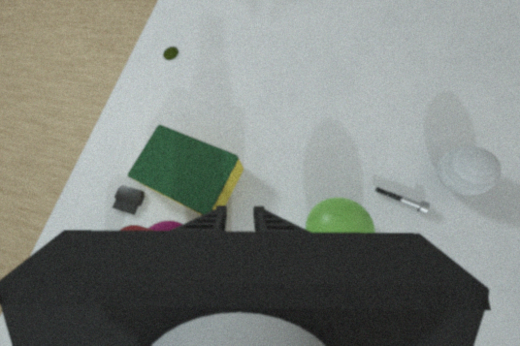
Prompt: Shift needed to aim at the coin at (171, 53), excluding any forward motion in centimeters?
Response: 9.9 centimeters to the left and 11.8 centimeters up

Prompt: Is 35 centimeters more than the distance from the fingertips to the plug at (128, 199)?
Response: yes

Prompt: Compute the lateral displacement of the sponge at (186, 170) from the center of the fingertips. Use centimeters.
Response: 5.5 centimeters to the left

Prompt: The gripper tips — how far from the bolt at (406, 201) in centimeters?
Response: 18.1 centimeters

